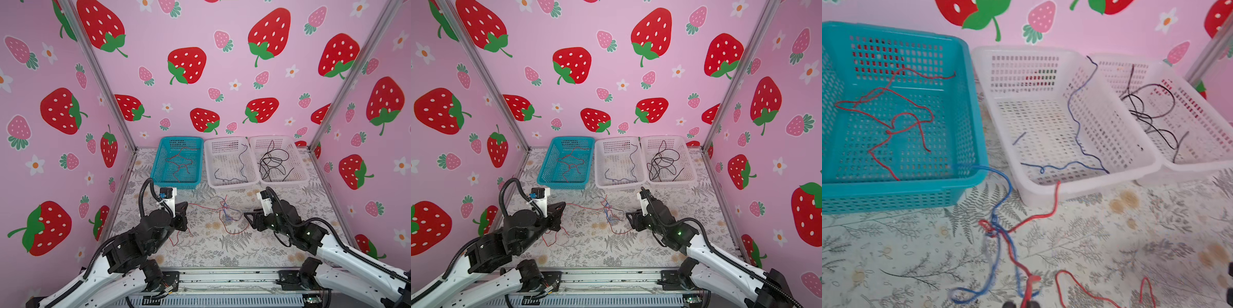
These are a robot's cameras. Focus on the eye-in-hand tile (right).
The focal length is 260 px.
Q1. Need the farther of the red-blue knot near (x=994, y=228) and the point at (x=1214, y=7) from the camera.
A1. the point at (x=1214, y=7)

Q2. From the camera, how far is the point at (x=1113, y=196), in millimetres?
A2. 519 millimetres

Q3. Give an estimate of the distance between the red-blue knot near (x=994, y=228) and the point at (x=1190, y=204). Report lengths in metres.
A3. 0.421 metres

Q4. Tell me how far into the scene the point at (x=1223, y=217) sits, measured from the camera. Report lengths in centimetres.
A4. 56.1 centimetres

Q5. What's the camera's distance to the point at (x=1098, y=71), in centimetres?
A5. 56.8 centimetres

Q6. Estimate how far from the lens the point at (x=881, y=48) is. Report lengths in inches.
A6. 20.2 inches

